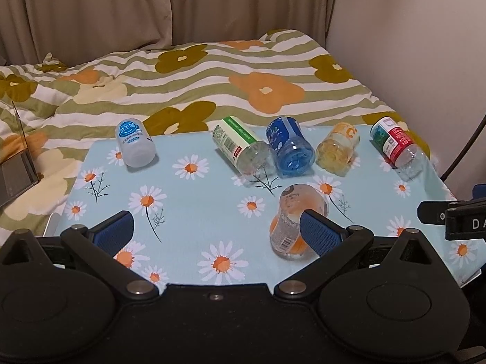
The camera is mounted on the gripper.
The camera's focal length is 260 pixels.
flowered quilt pixel:
(187, 80)
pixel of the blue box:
Blue box not found.
daisy tablecloth position in the image:
(187, 208)
